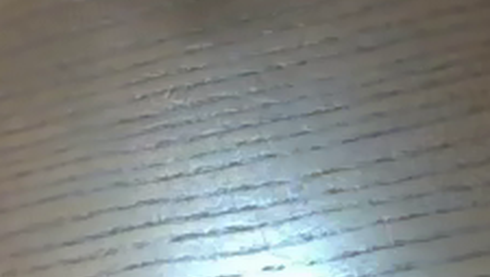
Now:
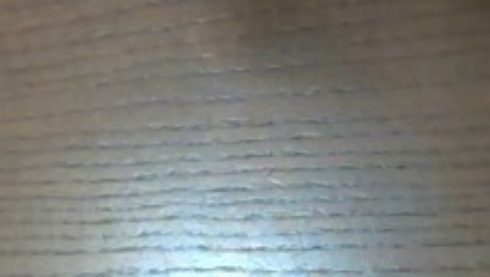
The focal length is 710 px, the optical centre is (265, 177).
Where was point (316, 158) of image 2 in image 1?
[214, 69]
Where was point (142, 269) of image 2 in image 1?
[66, 217]
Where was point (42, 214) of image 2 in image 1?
out of view
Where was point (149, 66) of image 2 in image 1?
[24, 4]
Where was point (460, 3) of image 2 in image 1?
out of view
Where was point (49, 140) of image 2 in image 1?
out of view
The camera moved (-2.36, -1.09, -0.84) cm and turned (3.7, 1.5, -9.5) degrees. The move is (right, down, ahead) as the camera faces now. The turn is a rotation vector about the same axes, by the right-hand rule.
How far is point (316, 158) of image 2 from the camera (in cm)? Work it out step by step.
Same point in image 1: (214, 69)
Lens distortion: small
With the camera's turn undone = (214, 69) rotated by (-3.7, -1.5, 9.5) degrees = (210, 107)
Disparity in x = 210 − 316 = -106 px
Pixels from centre = 210 − 265 = -55 px
Depth = (focal length × move right − pixels from centre × move ahead) / disparity = (710 × (-2.36) − (-55) × (-0.84)) / (-106) = (-1675.6 − 46.2) / (-106) = -1721.8 / (-106) = 16.2 cm
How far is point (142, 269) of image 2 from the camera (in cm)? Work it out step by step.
Same point in image 1: (66, 217)
Lens distortion: small
With the camera's turn undone = (66, 217) rotated by (-3.7, -1.5, 9.5) degrees = (37, 228)
Disparity in x = 37 − 142 = -105 px
Pixels from centre = 37 − 265 = -228 px
Depth = (focal length × move right − pixels from centre × move ahead) / disparity = (710 × (-2.36) − (-228) × (-0.84)) / (-105) = (-1675.6 − 191.52) / (-105) = -1867.12 / (-105) = 17.8 cm
